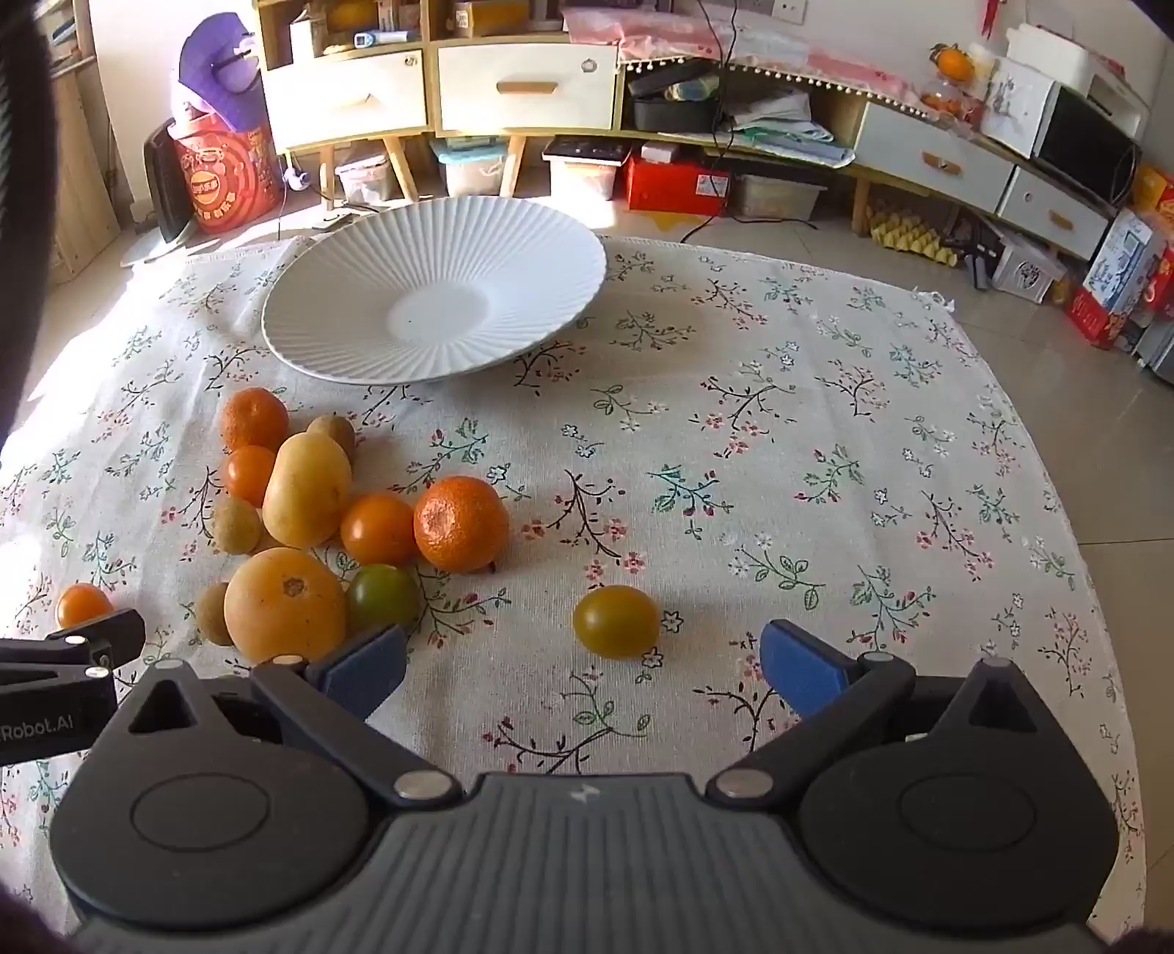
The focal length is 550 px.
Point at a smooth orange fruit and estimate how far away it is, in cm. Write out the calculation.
Position in the image: (462, 521)
Opposite edges: (461, 475), (461, 572)
Span in pixels = 572 - 475 = 97 px
Physical span ≈ 3.7 cm
Distance from the camera = focal length · physical span / span in pixels = 550 · 3.7 / 97 = 21.0 cm
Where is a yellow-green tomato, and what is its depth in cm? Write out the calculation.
Position in the image: (617, 621)
Opposite edges: (573, 621), (659, 621)
Span in pixels = 659 - 573 = 86 px
Physical span ≈ 3.1 cm
Distance from the camera = focal length · physical span / span in pixels = 550 · 3.1 / 86 = 19.8 cm
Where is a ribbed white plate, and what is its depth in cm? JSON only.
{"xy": [442, 286], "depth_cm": 33.6}
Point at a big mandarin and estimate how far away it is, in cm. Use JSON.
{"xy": [254, 415], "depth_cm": 23.8}
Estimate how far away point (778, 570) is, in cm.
22.7
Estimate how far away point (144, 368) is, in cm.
29.0
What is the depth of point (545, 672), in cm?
19.7
